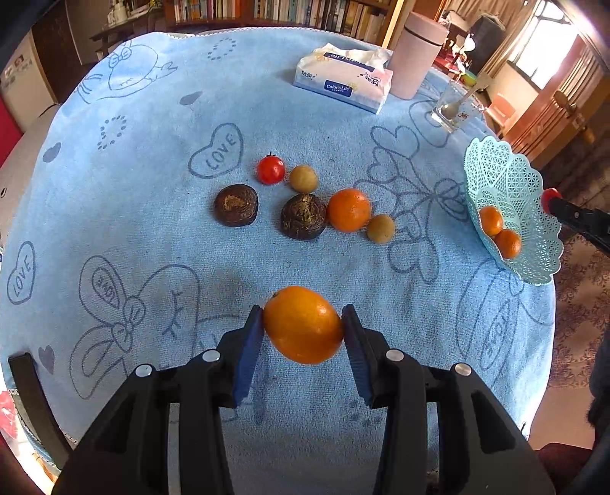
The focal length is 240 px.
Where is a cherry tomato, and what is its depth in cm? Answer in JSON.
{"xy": [270, 171], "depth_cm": 20.2}
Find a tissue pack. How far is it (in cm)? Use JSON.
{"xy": [354, 78], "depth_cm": 23.4}
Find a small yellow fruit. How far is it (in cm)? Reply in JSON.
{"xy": [380, 231], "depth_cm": 19.6}
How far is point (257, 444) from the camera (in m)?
0.137
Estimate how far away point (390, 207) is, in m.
0.225
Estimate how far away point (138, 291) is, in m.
0.168
